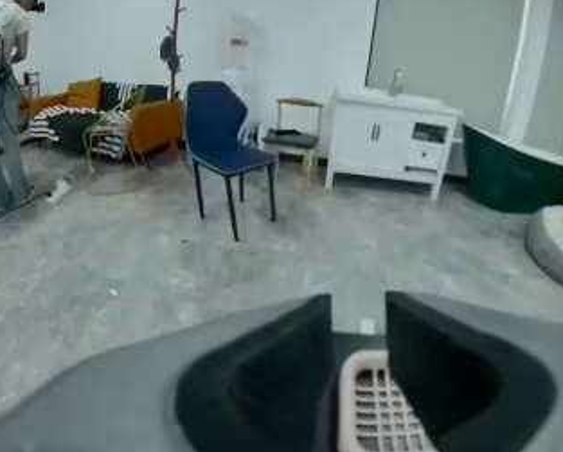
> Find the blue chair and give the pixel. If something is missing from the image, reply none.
column 225, row 146
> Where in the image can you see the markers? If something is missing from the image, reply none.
none
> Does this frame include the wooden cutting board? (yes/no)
No
